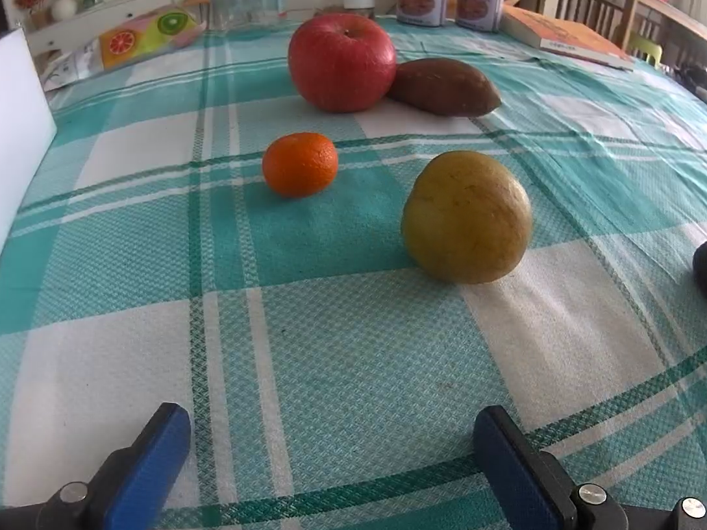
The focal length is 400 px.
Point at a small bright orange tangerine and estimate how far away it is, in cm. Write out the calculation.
Location: (298, 165)
Edges: (263, 173), (337, 155)
Apparent size = √((337 - 263)² + (173 - 155)²) = 76 px
True size ≈ 3.4 cm
Distance = focal length · true size / apparent size = 400 · 3.4 / 76 = 17.9 cm
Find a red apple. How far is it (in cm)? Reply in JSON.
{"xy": [341, 56], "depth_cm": 19.4}
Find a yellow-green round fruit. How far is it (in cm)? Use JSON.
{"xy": [468, 211], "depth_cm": 11.7}
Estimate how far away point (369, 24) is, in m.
0.201
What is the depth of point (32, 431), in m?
0.108
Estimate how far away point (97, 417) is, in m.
0.114
